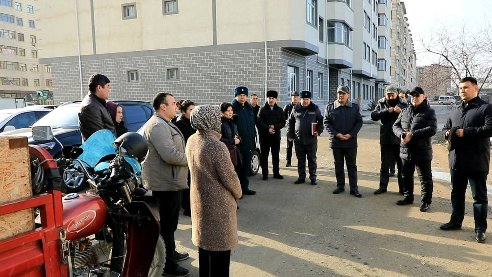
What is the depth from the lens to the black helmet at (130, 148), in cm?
299.4
